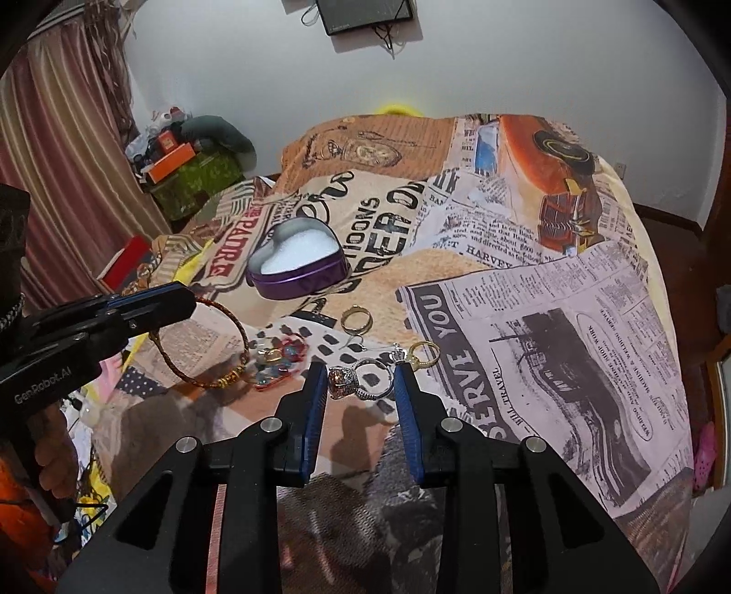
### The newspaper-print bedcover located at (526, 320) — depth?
Roughly 7.7 inches.

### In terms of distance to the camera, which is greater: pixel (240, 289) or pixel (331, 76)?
Pixel (331, 76).

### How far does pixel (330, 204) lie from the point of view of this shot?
Roughly 14.1 inches.

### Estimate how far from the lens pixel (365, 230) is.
Roughly 12.6 inches.

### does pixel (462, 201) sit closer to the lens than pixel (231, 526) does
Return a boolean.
False

